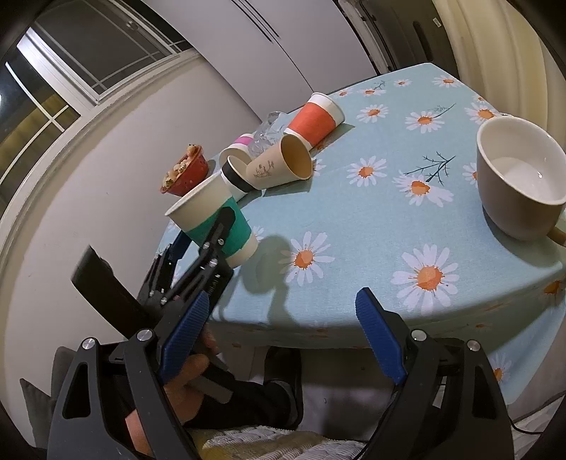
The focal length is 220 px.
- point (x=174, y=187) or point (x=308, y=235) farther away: Point (x=174, y=187).
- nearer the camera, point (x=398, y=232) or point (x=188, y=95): Point (x=398, y=232).
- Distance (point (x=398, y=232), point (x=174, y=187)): 0.558 m.
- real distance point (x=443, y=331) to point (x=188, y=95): 1.500 m.
